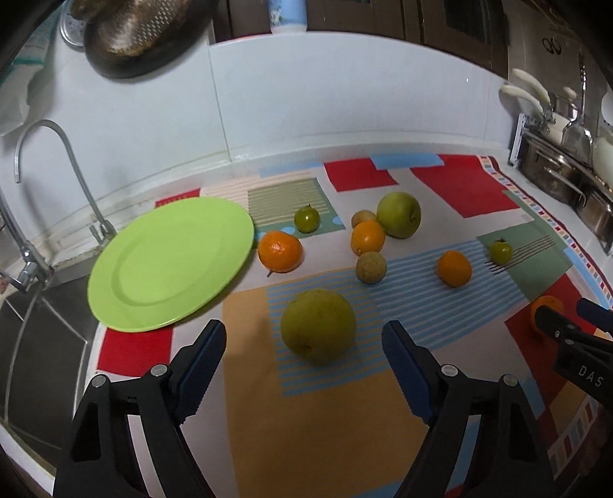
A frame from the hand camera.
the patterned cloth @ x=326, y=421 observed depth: 12.2cm
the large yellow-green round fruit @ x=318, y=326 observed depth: 12.9cm
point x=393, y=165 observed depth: 36.4cm
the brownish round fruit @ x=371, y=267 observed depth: 18.7cm
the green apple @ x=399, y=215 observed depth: 21.5cm
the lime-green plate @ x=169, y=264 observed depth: 23.3cm
